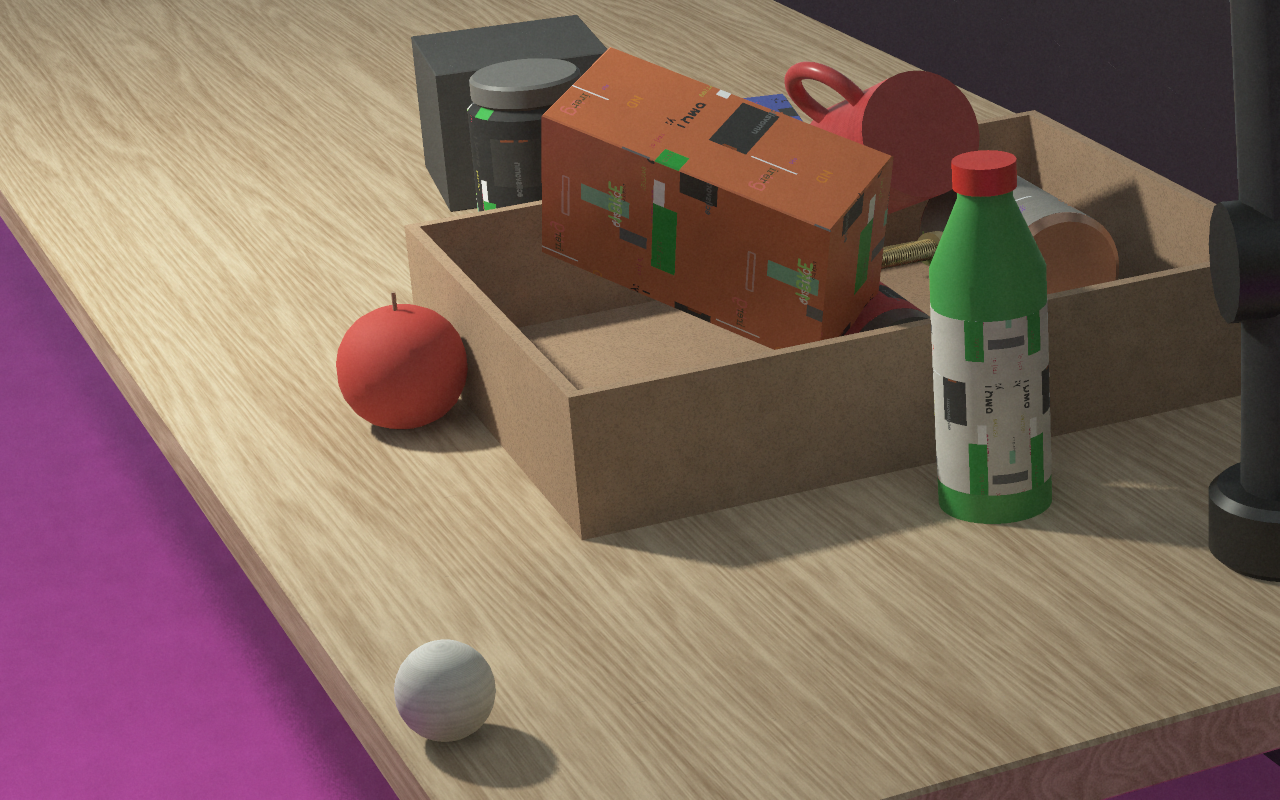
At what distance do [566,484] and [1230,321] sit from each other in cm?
33.4

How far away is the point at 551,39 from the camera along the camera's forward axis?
74.19 inches

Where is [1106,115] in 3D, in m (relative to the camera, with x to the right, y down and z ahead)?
(0.394, -0.240, 2.366)

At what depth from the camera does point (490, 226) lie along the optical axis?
5.278 ft

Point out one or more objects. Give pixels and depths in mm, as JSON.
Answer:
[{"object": "box", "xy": [713, 203], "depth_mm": 1401}, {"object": "ball", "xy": [444, 690], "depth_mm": 1160}]

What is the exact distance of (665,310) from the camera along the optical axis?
1.643 m

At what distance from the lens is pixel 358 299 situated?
1.712 m

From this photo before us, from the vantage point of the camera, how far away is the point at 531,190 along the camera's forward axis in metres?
1.689

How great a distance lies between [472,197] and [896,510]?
1.897 feet

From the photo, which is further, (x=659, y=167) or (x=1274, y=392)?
(x=659, y=167)

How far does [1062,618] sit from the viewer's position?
1.245 metres

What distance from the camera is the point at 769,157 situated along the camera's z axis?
1.408 meters

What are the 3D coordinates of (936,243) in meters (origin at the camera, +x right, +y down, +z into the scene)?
(0.164, -0.087, 1.553)

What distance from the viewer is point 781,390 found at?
1.371 meters

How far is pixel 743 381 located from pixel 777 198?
3.75 inches

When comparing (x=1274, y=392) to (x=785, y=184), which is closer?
(x=1274, y=392)

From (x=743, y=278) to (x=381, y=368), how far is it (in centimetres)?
20.0

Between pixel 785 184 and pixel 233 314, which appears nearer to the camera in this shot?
pixel 785 184
